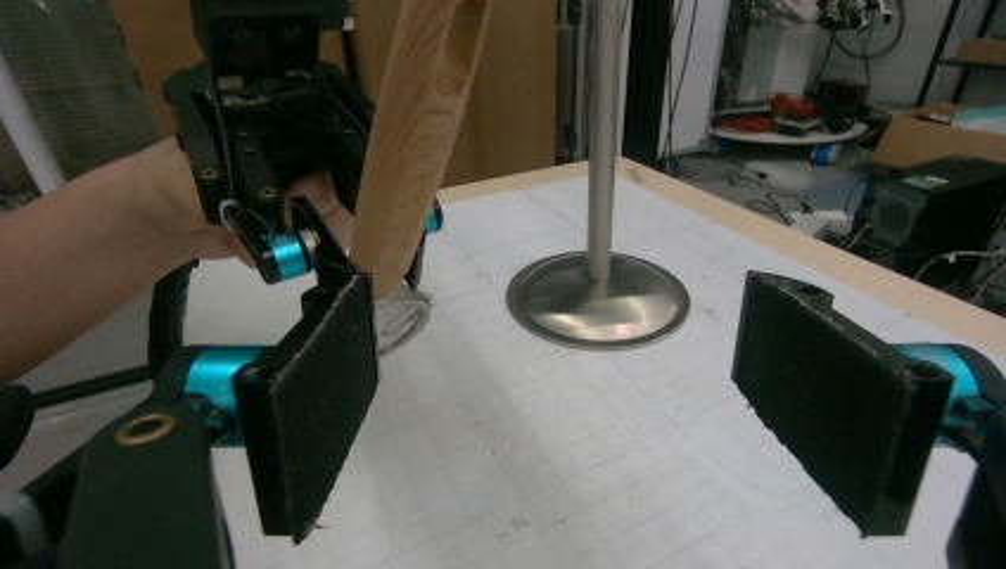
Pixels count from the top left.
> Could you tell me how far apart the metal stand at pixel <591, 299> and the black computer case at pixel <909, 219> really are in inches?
56.1 in
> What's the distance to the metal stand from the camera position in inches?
16.1 in
